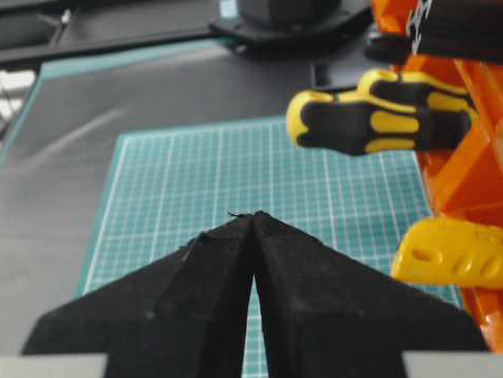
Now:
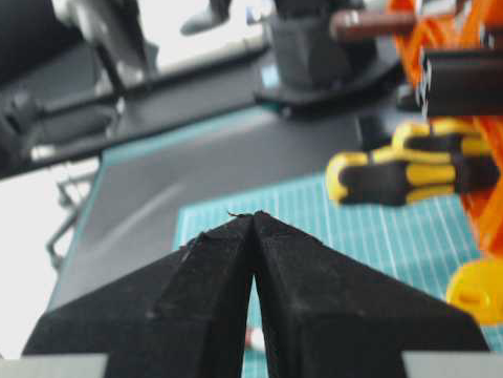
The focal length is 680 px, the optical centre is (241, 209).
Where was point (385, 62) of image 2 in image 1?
[347, 11]
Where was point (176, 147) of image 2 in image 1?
[121, 69]
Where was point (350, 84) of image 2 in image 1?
[310, 29]
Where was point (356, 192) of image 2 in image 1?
[315, 135]
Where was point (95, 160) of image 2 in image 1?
[31, 72]
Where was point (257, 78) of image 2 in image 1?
[214, 8]
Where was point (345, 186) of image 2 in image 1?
[306, 125]
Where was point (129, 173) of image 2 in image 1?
[68, 90]
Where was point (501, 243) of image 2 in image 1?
[455, 204]
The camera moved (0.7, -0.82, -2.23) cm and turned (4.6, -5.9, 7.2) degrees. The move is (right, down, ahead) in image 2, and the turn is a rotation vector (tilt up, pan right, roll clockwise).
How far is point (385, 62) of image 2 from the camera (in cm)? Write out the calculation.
In image 1: (347, 11)
Lens distortion: small
With the camera's turn undone = (347, 11) rotated by (-4.6, 5.9, -7.2) degrees = (395, 50)
Disparity in y = 50 - 62 = -12 px
Pixels from centre = 50 - 209 = -159 px
Depth = (focal length * move down - pixels from centre * move ahead) / disparity = (680 * (-0.82) - (-159) * (-2.23)) / (-12) = (-557.6 - 354.57) / (-12) = -912.17 / (-12) = 76.0 cm
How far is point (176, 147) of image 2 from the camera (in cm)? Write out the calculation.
In image 1: (121, 69)
Lens distortion: small
With the camera's turn undone = (121, 69) rotated by (-4.6, 5.9, -7.2) degrees = (180, 138)
Disparity in y = 138 - 147 = -9 px, too small to triangulate
Depth: about 80.5 cm
